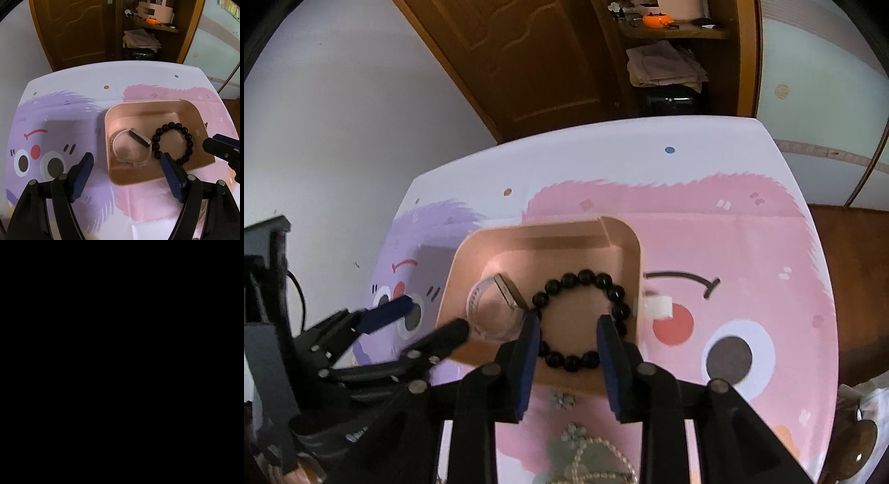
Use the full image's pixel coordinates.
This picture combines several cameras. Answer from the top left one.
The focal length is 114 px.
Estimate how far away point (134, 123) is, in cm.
22.2
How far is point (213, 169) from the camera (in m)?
0.184
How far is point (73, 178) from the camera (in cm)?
7.3
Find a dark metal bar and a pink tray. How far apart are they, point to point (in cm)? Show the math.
Dark metal bar: pixel (135, 147), depth ≈ 20.2 cm
Pink tray: pixel (190, 114), depth ≈ 20.8 cm
Difference across the image ≈ 13.2 cm
Depth difference = 20.8 - 20.2 = 0.6 cm
Total distance = √(difference across the image² + depth difference²) = √(13.2² + 0.6²) = 13.2 cm
